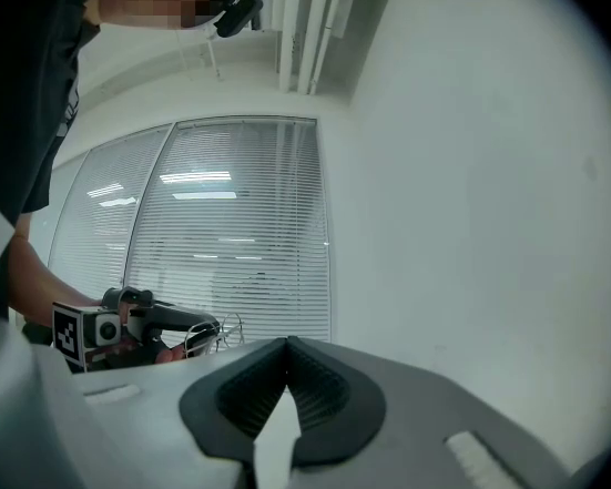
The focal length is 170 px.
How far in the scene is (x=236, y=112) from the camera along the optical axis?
92.4 centimetres

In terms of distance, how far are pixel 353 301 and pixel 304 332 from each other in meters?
0.24

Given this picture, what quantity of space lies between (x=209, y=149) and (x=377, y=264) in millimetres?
1116

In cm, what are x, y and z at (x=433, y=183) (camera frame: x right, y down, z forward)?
(42.3, -20.3, 47.8)

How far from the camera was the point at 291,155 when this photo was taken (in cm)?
90.7

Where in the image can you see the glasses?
[212, 333]

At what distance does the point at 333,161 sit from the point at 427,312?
83.3 centimetres

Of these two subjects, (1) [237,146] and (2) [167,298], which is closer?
(2) [167,298]

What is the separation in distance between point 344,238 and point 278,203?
0.35 metres

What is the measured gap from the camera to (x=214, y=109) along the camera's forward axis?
917 mm

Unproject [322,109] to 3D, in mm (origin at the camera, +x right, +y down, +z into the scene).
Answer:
(138, -969, 1033)

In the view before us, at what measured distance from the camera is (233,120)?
0.92 meters

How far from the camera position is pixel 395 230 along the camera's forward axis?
2.196 feet

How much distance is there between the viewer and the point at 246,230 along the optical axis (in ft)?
2.40

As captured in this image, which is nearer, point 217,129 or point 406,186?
point 406,186

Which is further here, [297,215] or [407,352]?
[297,215]

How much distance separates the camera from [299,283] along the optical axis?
0.71 meters

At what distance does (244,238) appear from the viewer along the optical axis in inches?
28.31
